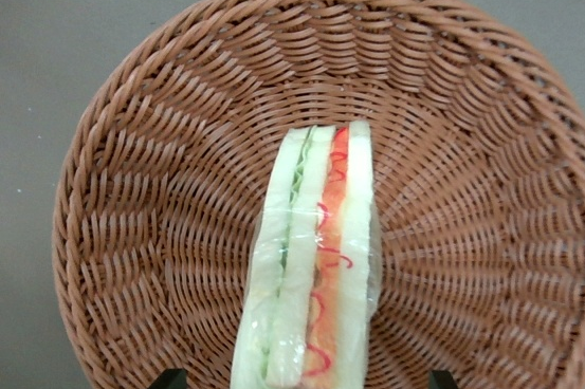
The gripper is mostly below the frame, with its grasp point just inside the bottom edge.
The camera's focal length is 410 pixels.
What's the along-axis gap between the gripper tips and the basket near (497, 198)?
0.093m.
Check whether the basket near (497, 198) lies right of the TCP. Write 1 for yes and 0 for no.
1
